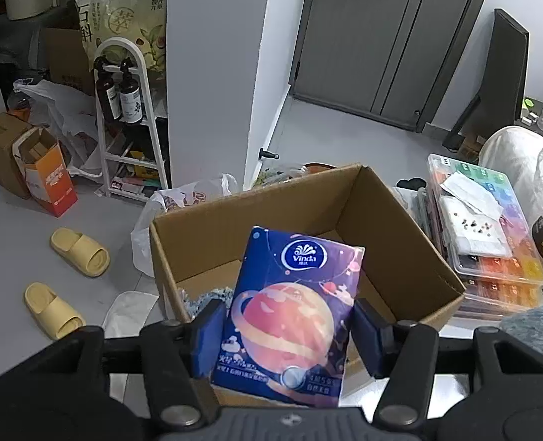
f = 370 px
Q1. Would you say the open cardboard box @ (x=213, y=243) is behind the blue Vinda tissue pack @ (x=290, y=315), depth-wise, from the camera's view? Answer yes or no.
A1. Yes.

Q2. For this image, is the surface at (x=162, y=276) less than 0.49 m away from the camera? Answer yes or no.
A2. Yes.

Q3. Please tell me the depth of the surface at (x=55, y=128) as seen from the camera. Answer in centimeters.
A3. Approx. 114.9 cm.

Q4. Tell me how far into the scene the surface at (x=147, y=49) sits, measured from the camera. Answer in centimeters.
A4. Approx. 86.4 cm.

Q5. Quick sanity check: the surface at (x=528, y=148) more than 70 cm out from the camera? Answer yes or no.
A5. Yes.

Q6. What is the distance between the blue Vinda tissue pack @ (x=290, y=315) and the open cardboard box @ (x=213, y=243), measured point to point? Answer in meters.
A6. Approx. 0.190 m.

